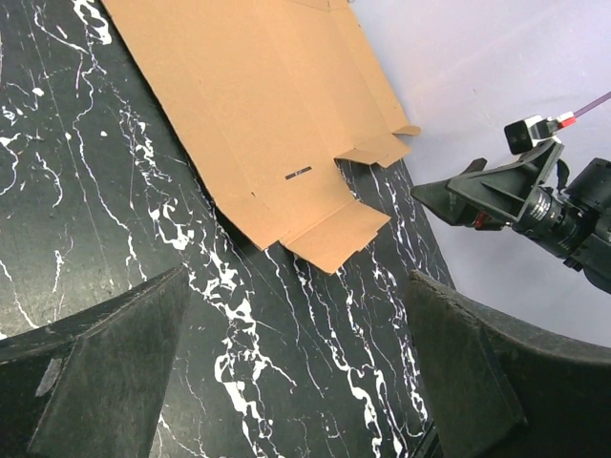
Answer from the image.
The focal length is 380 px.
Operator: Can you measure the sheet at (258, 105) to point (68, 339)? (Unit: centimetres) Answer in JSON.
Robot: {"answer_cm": 40.7}
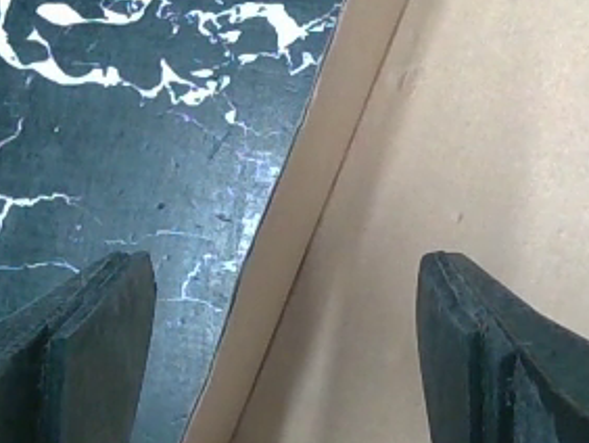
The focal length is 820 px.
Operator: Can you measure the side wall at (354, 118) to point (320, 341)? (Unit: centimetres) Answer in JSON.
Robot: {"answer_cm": 6.5}
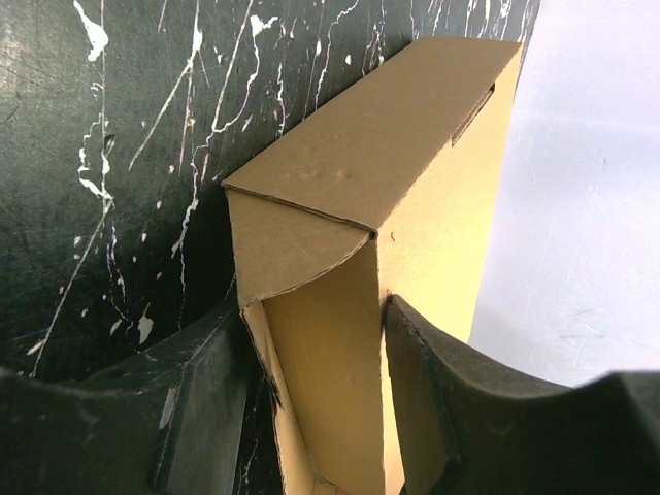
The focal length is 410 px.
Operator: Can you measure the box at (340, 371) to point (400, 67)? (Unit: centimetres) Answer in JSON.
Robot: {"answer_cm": 15.3}
